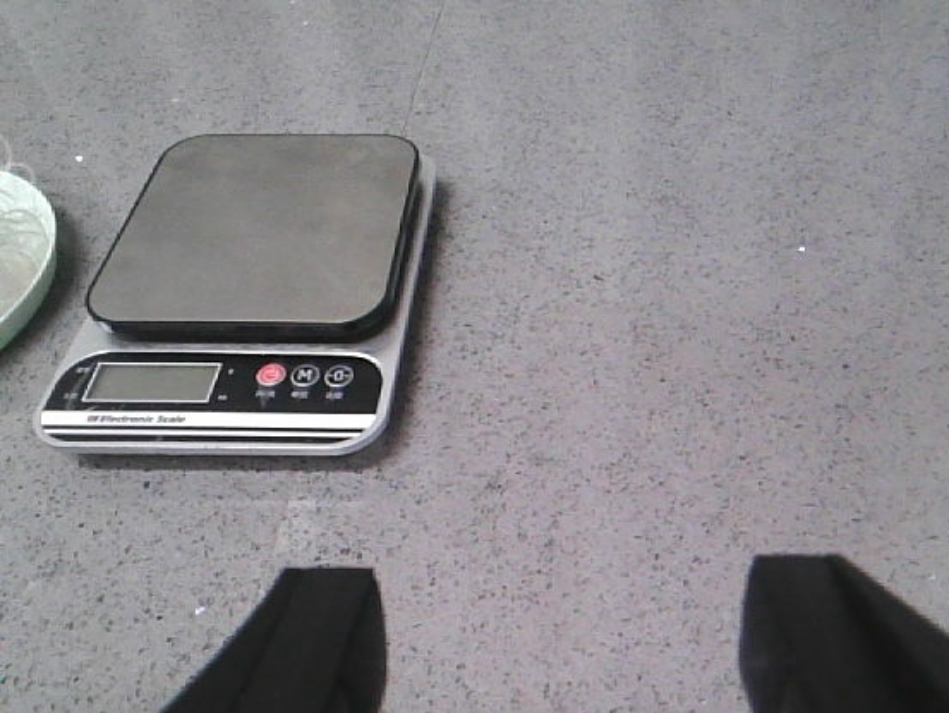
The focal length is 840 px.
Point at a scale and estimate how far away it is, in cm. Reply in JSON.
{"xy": [253, 287], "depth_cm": 38.0}
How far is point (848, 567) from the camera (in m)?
0.102
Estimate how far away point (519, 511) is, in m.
0.342
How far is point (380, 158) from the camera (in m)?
0.439
